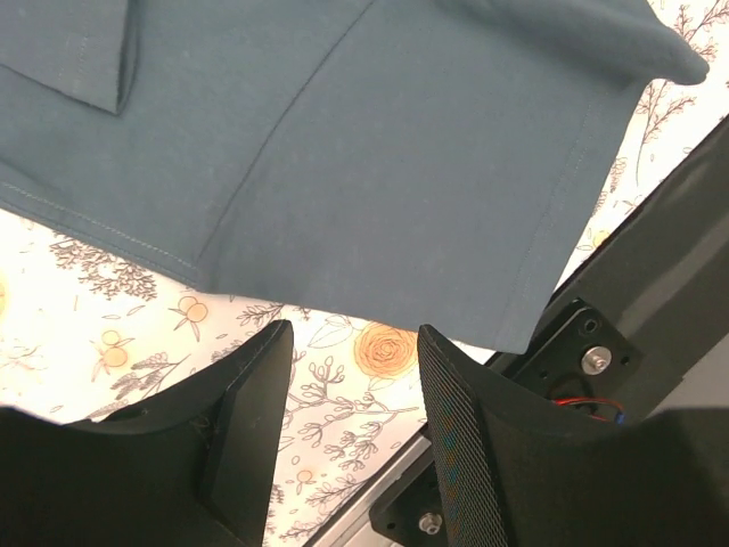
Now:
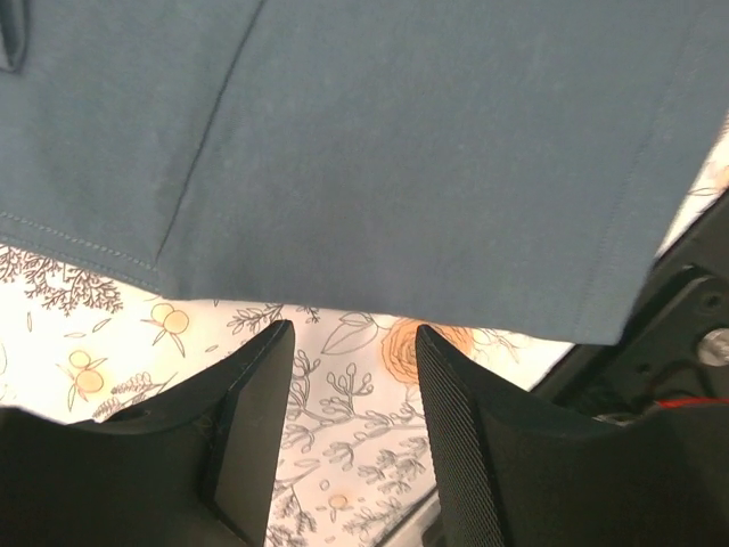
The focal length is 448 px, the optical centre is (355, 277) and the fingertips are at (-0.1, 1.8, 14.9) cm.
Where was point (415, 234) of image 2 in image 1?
[388, 259]
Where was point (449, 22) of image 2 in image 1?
[425, 117]
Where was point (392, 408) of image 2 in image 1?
[357, 395]
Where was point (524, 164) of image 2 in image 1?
[466, 217]
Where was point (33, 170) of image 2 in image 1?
[112, 185]
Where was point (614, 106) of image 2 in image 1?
[527, 184]
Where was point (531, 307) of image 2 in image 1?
[466, 320]
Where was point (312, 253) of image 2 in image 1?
[311, 266]
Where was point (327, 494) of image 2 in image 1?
[296, 468]
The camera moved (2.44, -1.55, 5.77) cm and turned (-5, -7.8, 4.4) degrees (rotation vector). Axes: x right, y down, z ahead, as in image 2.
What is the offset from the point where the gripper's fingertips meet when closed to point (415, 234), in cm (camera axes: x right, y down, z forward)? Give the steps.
Same point in image 1: (388, 259)
Lens distortion: small
Corrected for the turn = (388, 259) rotated by (5, 7.8, -4.4) degrees = (448, 214)
Parallax in x = 448 − 415 = 33 px
Pixels from centre = 448 − 355 = 93 px
Depth = (focal length × move right − pixels from centre × move ahead) / parallax = (448 × 2.44 − 93 × 5.77) / 33 = (1093.12 − 536.61) / 33 = 556.51 / 33 = 16.9 cm
Right of the camera = (x − centre x) × depth / focal length = (415 − 355) × 16.9 / 448 = 2.3 cm
Down from the camera = (y − centre y) × depth / focal length = (234 − 277) × 16.9 / 448 = -1.6 cm
Offset = (right, down, depth) − fingertips = (2.3, -1.6, 16.9) − (-0.1, 1.8, 14.9) = (2.4, -3.4, 2.0) cm
Between the fingers? no
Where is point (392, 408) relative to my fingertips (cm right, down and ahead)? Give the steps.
Same point in image 1: (357, 395)
Lens distortion: small
Corrected for the turn = (357, 395) rotated by (5, 7.8, -4.4) degrees = (425, 352)
Parallax in y = 352 − 408 = -56 px
Pixels from centre = 352 − 277 = 75 px
Depth = (focal length × move down − pixels from centre × move ahead) / parallax = (448 × (-1.55) − 75 × 5.77) / (-56) = (-694.4 − 432.75) / (-56) = -1127.15 / (-56) = 20.1 cm
Right of the camera = (x − centre x) × depth / focal length = (392 − 355) × 20.1 / 448 = 1.7 cm
Down from the camera = (y − centre y) × depth / focal length = (408 − 277) × 20.1 / 448 = 5.9 cm
Offset = (right, down, depth) − fingertips = (1.7, 5.9, 20.1) − (-0.1, 1.8, 14.9) = (1.8, 4.1, 5.2) cm
Between the fingers? no
